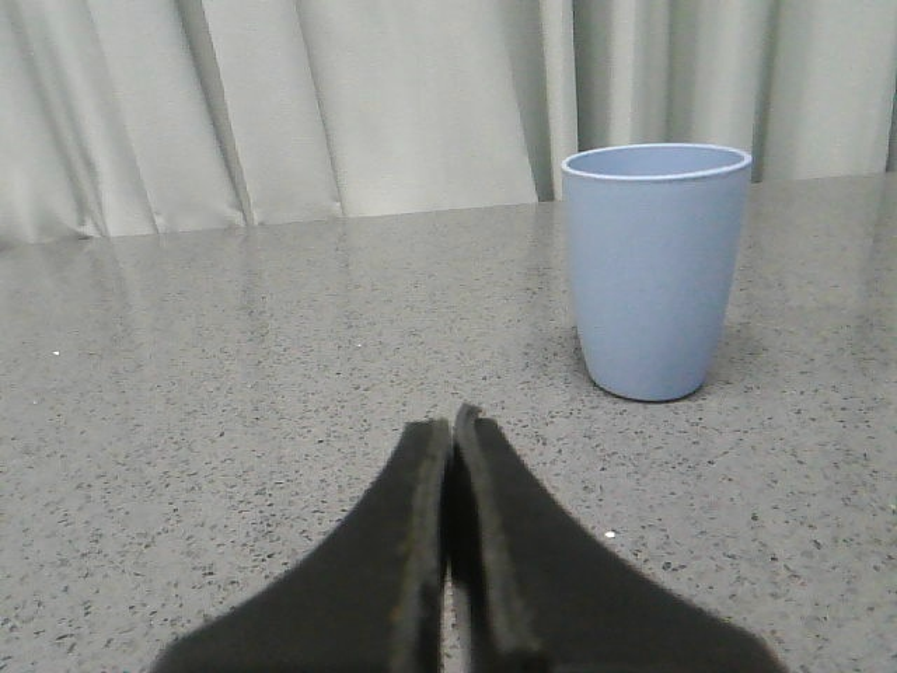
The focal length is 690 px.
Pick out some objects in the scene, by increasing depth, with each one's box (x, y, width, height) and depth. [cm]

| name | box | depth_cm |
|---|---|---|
| light blue cup | [562, 143, 189, 258] | 26.8 |
| white curtain | [0, 0, 897, 247] | 63.0 |

